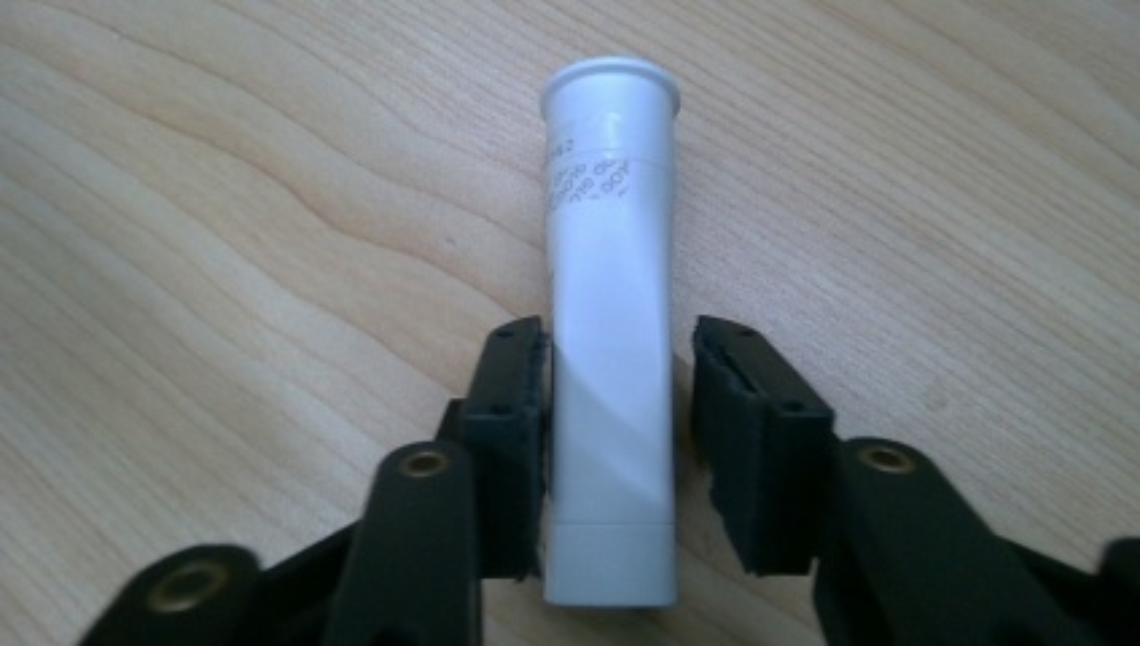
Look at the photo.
Prompt: Along whichever side is longest, how long is the white plastic tube?
Response: About 8.8 centimetres.

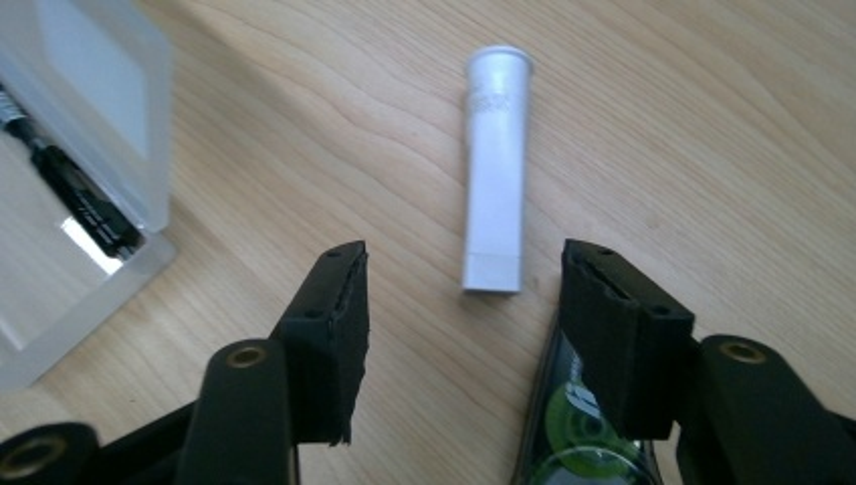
Prompt: Along whichever side is longest, how long is the white eraser?
Response: About 8.8 centimetres.

